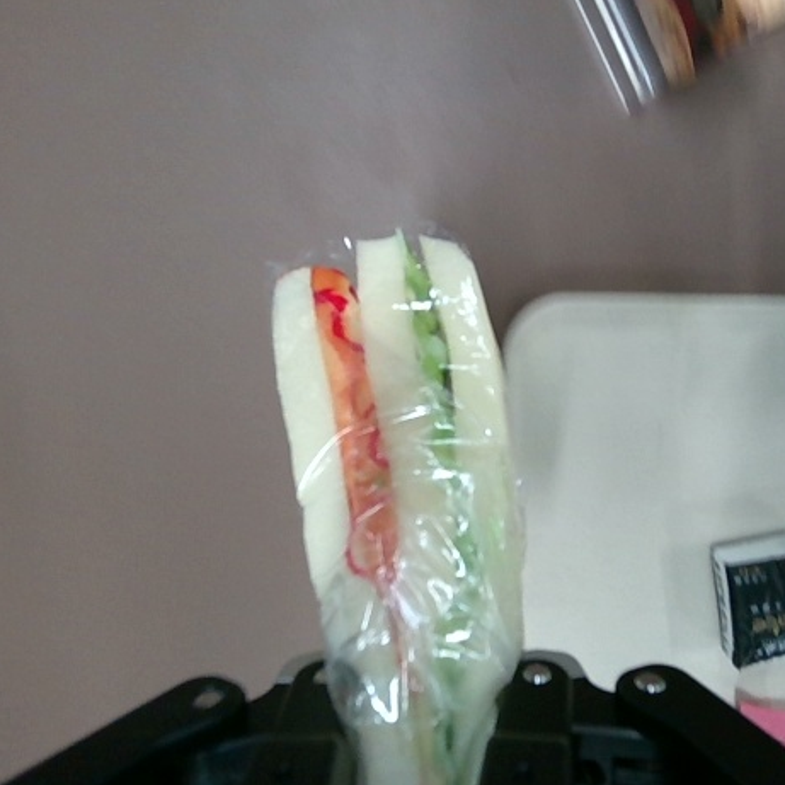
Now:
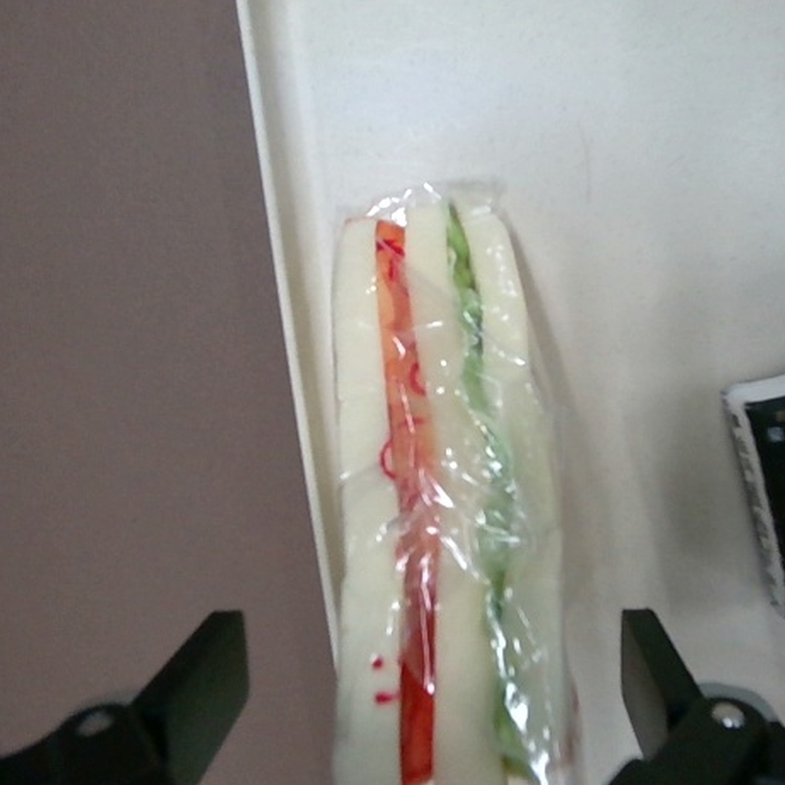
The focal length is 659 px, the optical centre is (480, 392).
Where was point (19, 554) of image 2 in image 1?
[301, 607]
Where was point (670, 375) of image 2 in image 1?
[686, 537]
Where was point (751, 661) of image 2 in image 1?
[708, 675]
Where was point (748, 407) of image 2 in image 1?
[725, 564]
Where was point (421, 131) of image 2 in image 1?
[581, 413]
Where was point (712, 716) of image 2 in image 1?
on the gripper
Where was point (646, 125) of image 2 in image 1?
[691, 423]
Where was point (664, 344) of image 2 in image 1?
[686, 523]
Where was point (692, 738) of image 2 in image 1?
on the gripper
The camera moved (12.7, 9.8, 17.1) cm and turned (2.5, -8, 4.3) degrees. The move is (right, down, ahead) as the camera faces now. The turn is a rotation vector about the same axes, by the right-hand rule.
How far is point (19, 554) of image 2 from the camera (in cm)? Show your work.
Same point in image 1: (301, 607)
Lens distortion: small
Without the rotation = (301, 607) rotated by (-2.5, 8, -4.3) degrees = (412, 643)
Disparity in x = 412 - 19 = 393 px
Pixels from centre = 412 - 480 = -68 px
Depth = (focal length * move right - pixels from centre * move ahead) / disparity = (659 * 12.7 - (-68) * 17.1) / 393 = (8369.3 - (-1162.8)) / 393 = 9532.1 / 393 = 24.3 cm
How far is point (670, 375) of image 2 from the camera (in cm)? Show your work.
Same point in image 1: (686, 537)
Lens distortion: small
Without the rotation = (686, 537) rotated by (-2.5, 8, -4.3) degrees = (808, 556)
Disparity in y = 556 - 375 = 181 px
Pixels from centre = 556 - 392 = 164 px
Depth = (focal length * move down - pixels from centre * move ahead) / disparity = (659 * 9.8 - 164 * 17.1) / 181 = (6458.2 - 2804.4) / 181 = 3653.8 / 181 = 20.2 cm
